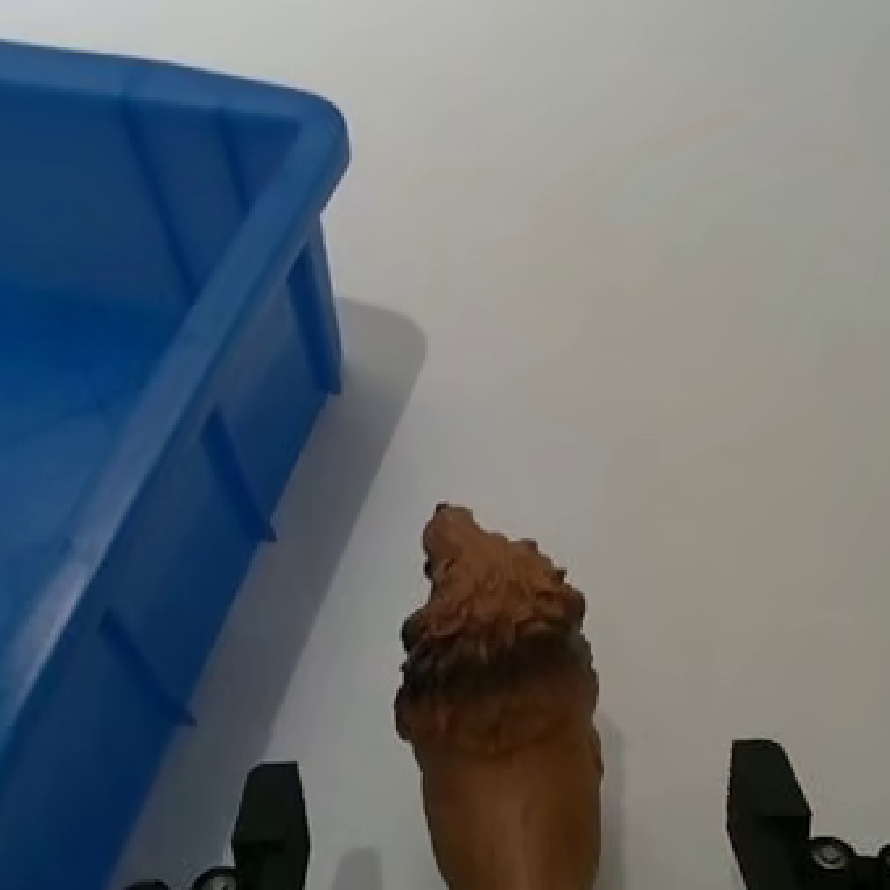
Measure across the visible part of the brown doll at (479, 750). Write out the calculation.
Real span ~ 3.0 cm
Edge pixels: (412, 754), (598, 744)
Span in the image = sqrt((598 - 412)**2 + (754 - 744)**2) = 186 px
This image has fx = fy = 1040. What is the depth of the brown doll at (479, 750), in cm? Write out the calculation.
Depth = focal length * real span / span in the image = 1040 * 3.0 / 186 = 16.8 cm
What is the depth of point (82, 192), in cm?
25.2
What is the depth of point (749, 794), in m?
0.160
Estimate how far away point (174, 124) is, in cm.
22.9
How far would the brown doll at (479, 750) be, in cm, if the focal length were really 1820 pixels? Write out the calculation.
Depth = focal length * real span / span in the image = 1820 * 3.0 / 186 = 29.4 cm
